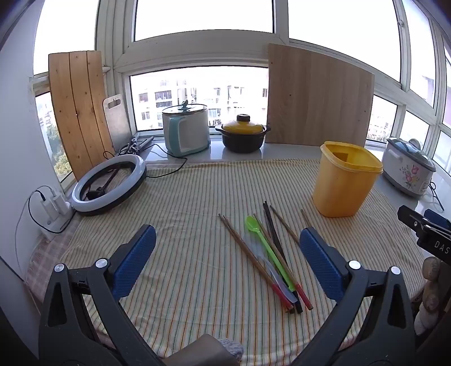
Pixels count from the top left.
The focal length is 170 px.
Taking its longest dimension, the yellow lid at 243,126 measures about 12.2 centimeters.
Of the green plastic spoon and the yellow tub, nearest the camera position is the yellow tub.
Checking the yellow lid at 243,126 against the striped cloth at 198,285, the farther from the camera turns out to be the yellow lid.
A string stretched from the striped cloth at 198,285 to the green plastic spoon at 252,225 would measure 15.3 centimeters.
